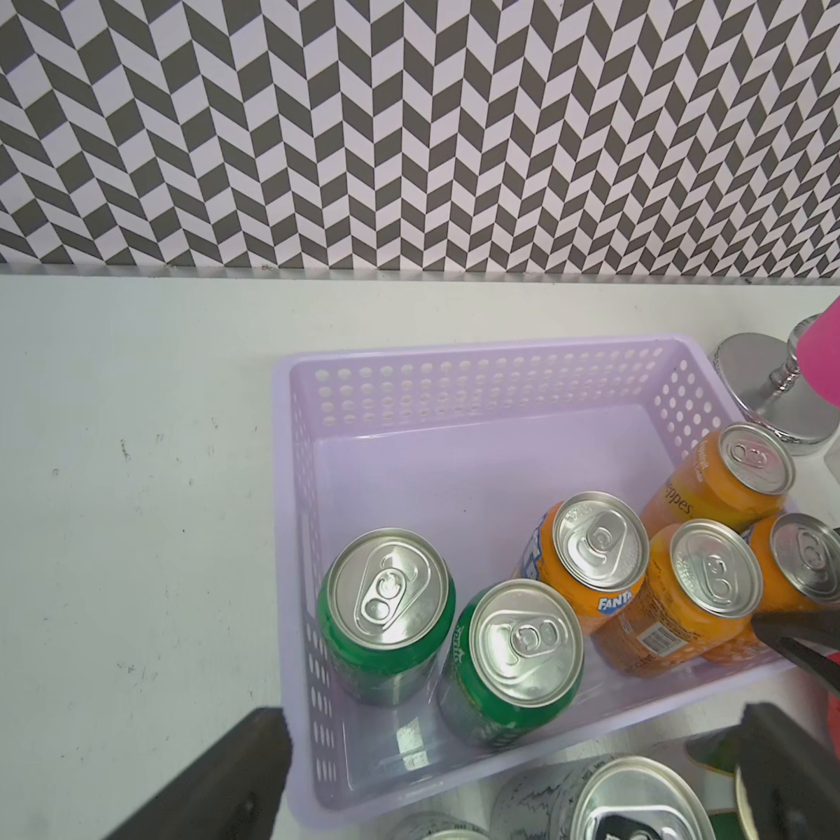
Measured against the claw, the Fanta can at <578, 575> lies right.
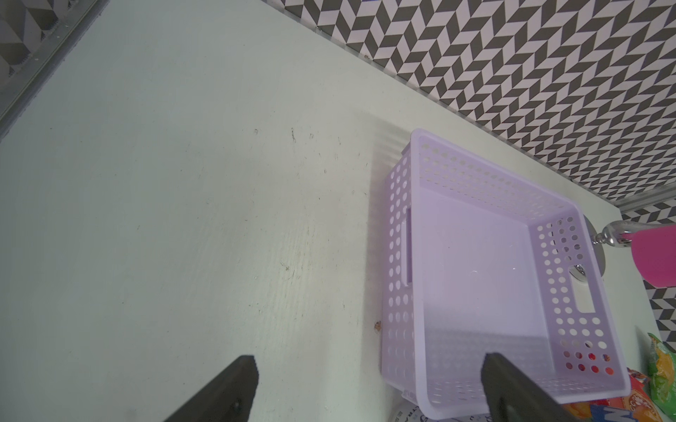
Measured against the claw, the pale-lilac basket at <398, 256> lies right.
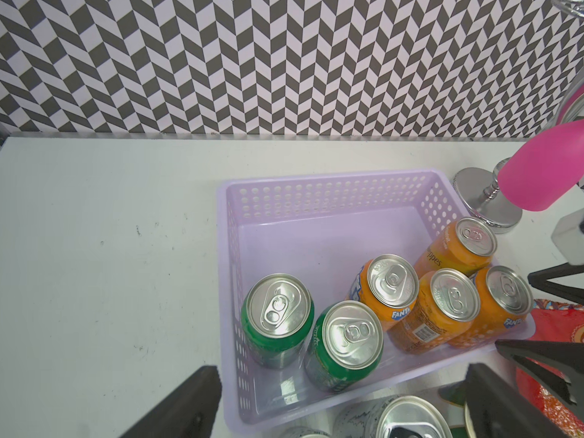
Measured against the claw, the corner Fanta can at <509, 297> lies right.
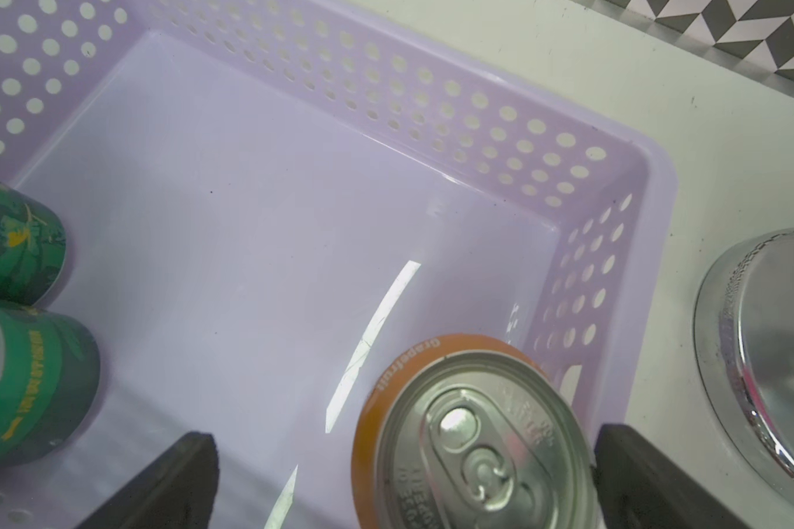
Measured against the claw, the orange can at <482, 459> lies right.
